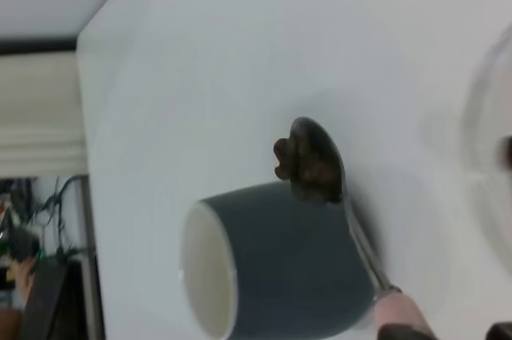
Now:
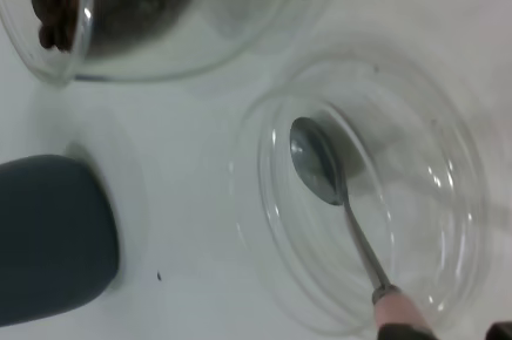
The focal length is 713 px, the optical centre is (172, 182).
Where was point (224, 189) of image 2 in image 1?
out of view
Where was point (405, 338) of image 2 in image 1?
on the gripper
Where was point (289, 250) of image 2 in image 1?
out of view
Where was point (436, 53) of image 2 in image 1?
out of view
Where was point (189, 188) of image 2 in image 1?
out of view
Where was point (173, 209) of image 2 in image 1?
[482, 320]
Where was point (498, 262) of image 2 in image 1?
out of view
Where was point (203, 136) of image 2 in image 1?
out of view
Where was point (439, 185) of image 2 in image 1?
out of view
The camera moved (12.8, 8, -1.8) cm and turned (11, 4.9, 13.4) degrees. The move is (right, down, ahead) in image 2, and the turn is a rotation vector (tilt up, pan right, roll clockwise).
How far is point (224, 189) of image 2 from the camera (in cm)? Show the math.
In image 1: out of view, so can't triangulate
Depth ≈ 29.2 cm
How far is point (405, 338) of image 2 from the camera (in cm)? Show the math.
In image 1: it moves with the camera, so can't triangulate
Depth ≈ 11.7 cm
